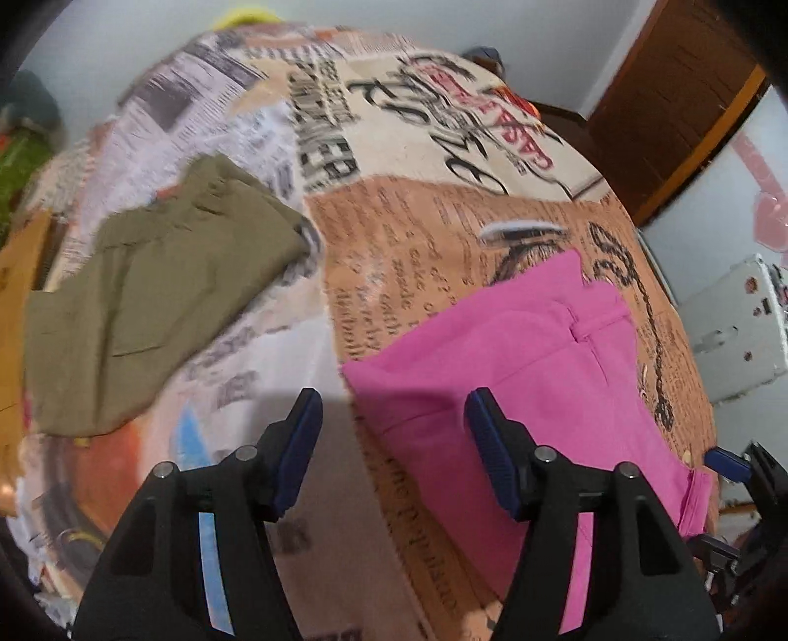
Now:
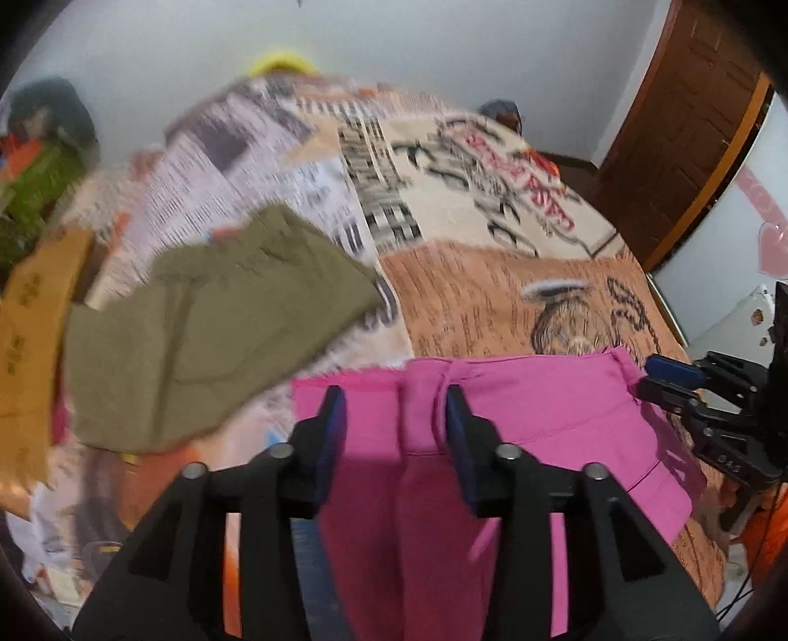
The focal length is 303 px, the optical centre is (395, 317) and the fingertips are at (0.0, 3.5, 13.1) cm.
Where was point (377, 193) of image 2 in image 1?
[319, 131]
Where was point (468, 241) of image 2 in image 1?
[416, 176]
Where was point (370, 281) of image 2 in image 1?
[292, 227]
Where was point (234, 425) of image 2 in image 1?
[163, 398]
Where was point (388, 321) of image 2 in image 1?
[309, 273]
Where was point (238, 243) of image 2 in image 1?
[176, 201]
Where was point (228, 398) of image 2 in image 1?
[158, 369]
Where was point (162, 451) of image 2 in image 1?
[106, 431]
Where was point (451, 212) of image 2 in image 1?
[403, 147]
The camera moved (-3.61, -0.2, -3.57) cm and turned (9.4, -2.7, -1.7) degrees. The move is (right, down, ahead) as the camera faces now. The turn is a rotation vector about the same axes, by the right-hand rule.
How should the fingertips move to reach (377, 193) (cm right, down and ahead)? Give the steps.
Same point in image 1: (319, 131)
Lens distortion: too large to triangulate
Depth by eye: about 29.6 cm
Right of the camera: about -1.9 cm
Down from the camera: about -13.0 cm
Offset = (right, down, depth) - fingertips = (-1.9, -13.0, 29.6) - (0.0, 3.5, 13.1) = (-1.9, -16.5, 16.5) cm
If I closed now, would that point be between the fingertips? no
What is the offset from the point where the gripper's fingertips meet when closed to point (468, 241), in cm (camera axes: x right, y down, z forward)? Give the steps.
Same point in image 1: (416, 176)
Lens distortion: small
Corrected for the turn = (416, 176) rotated by (-9.4, 2.7, 1.7) degrees = (432, 233)
Disparity in x = 432 - 468 = -36 px
Pixels from centre = 432 - 395 = 37 px
Depth = (focal length * move right - pixels from centre * move ahead) / disparity = (303 * (-3.61) - 37 * (-3.57)) / (-36) = (-1093.83 - (-132.09)) / (-36) = -961.74 / (-36) = 26.7 cm
Right of the camera: about 6.6 cm
Down from the camera: about -6.9 cm
Offset = (right, down, depth) - fingertips = (6.6, -6.9, 26.7) - (0.0, 3.5, 13.1) = (6.6, -10.4, 13.6) cm
If I closed now, would that point be between the fingertips? no
